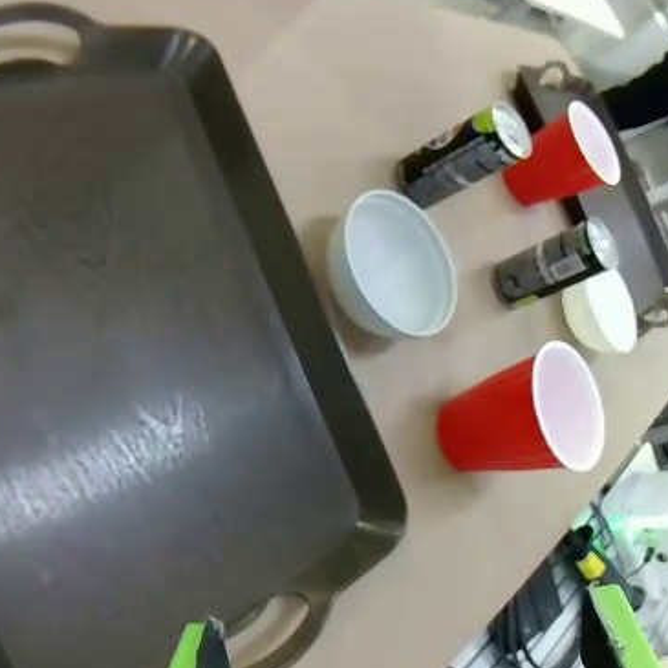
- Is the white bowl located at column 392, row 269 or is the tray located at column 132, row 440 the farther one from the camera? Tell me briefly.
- Looks like the white bowl.
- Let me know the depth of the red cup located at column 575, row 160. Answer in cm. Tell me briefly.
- 65.0 centimeters.
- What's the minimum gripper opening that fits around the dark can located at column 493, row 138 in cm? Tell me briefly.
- I'd put it at 4.9 centimeters.
